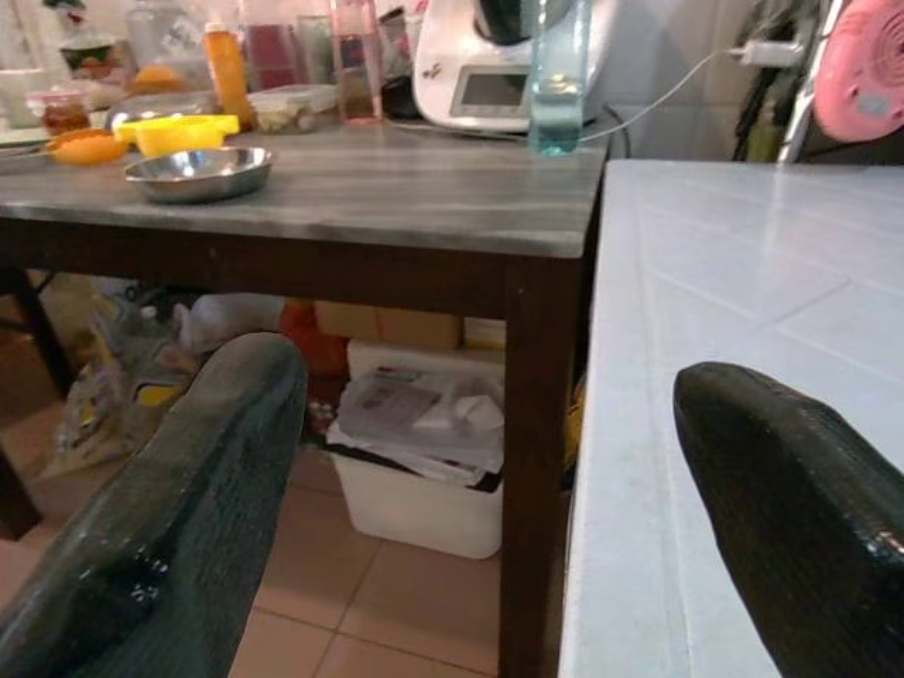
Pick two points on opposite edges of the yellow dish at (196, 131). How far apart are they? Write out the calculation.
Actual size ≈ 14.1 cm
Edge pixels: (122, 142), (239, 125)
Size in pixels = √((239 - 122)² + (142 - 125)²) = 118 px
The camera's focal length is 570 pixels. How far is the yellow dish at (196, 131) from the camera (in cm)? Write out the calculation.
Distance from the camera = focal length · actual size / size in pixels = 570 · 14.1 / 118 = 68.1 cm
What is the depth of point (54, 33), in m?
1.213
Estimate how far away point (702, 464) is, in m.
0.093
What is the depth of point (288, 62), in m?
1.050
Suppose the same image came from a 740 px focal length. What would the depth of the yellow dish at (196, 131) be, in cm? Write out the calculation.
Distance from the camera = focal length · actual size / size in pixels = 740 · 14.1 / 118 = 88.4 cm
